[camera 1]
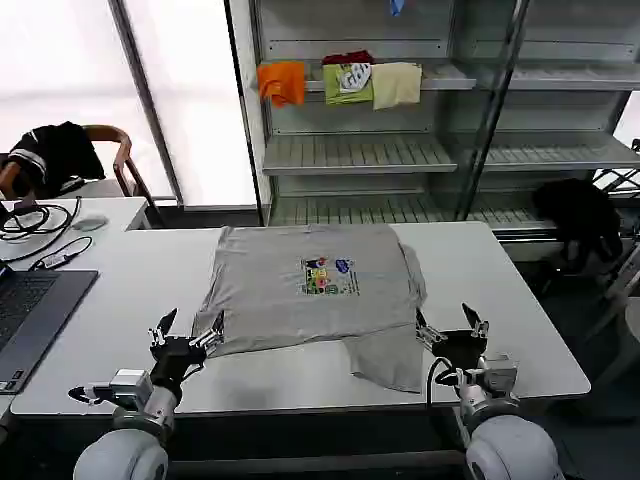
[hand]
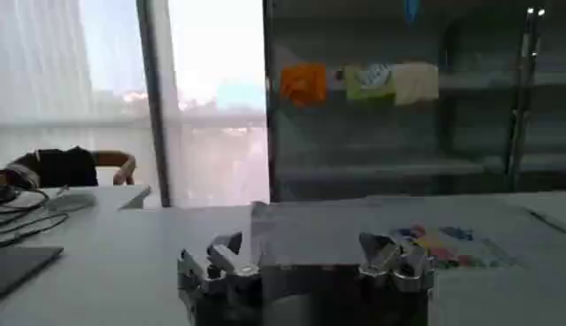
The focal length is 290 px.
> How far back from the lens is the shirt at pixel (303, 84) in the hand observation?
Around 113.7 cm.
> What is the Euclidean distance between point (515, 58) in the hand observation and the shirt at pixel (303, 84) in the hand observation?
Approximately 80.1 cm.
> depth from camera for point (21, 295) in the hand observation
That's 38.7 cm.
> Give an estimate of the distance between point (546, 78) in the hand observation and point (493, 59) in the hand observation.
My estimate is 20.3 cm.
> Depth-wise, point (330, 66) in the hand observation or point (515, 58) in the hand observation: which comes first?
That would be point (515, 58) in the hand observation.
